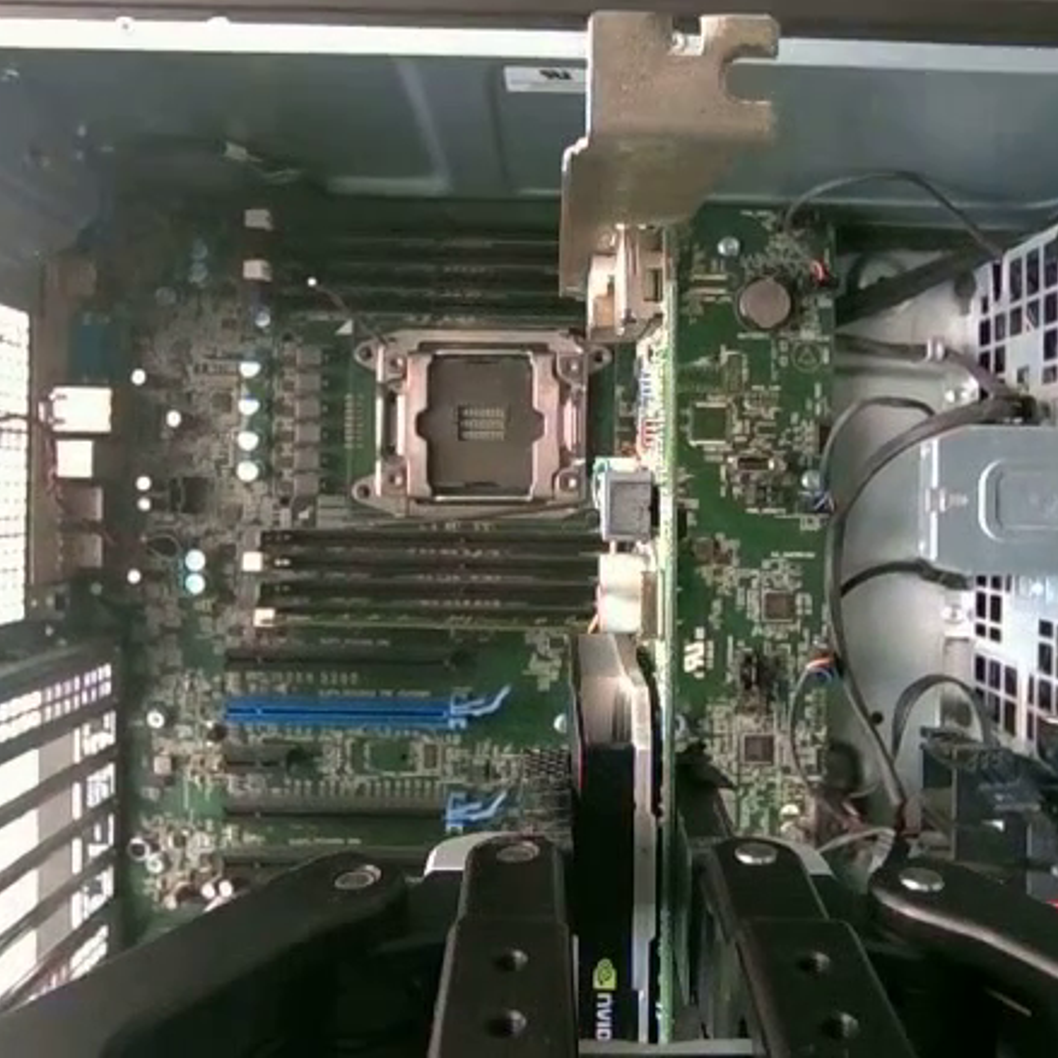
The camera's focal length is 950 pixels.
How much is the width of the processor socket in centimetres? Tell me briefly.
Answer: The processor socket: about 8.3 cm.
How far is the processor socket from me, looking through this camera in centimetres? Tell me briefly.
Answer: Estimated at 38.3 cm.
